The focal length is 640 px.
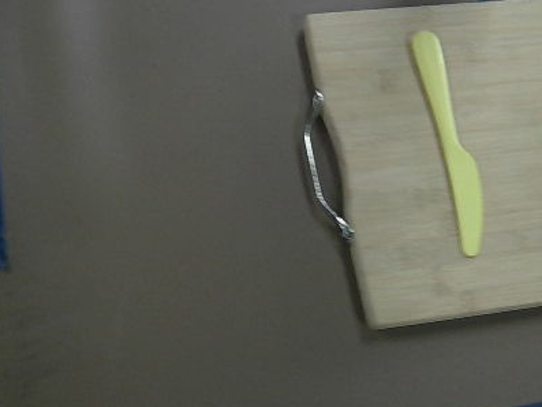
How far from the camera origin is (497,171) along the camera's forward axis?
0.47 metres

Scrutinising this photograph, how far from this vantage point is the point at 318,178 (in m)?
0.47

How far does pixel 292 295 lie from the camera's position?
437 millimetres

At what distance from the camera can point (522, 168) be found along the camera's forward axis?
470 millimetres

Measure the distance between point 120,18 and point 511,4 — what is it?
0.32 m

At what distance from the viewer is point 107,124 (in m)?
0.46

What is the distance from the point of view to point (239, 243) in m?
0.44

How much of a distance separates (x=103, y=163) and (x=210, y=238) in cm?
9.4

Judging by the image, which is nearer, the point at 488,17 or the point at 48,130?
the point at 48,130

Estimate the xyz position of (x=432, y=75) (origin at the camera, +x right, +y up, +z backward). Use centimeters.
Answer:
(12.2, 9.7, -48.1)

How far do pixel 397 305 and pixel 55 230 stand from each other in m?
0.24

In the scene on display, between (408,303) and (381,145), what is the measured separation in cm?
11.6

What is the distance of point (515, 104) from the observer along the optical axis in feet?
1.60

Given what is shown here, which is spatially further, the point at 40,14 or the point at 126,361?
the point at 40,14

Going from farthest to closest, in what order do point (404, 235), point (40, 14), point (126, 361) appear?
point (40, 14)
point (404, 235)
point (126, 361)

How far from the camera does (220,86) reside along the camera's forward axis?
48.1 cm

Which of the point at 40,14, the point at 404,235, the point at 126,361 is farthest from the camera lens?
the point at 40,14

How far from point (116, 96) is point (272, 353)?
0.22 metres

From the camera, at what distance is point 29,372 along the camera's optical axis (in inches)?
15.91

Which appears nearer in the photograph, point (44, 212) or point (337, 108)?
point (44, 212)

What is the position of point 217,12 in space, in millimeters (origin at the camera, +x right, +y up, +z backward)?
(-42, 150, -500)

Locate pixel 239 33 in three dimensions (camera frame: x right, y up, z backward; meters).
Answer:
(-0.025, 0.133, -0.497)

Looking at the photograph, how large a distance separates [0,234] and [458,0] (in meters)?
0.40
